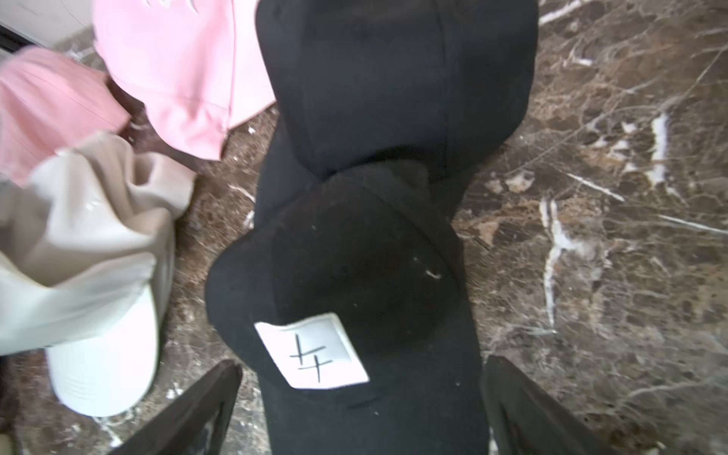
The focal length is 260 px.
Prompt: Distance of the surface at column 464, row 403 from the lens?
Response: about 0.150 m

Prompt: Looking at this photo, what's the depth of the surface at column 648, row 372?
Response: about 0.132 m

Prompt: the camera and the surface at column 237, row 377 more than 0.05 m apart?
Response: yes

Prompt: Looking at this photo, is the surface at column 231, row 436 farther from the camera than the surface at column 61, row 62?
Response: no

Prompt: At what distance from the camera does the surface at column 246, row 435 appear?
Response: about 0.209 m

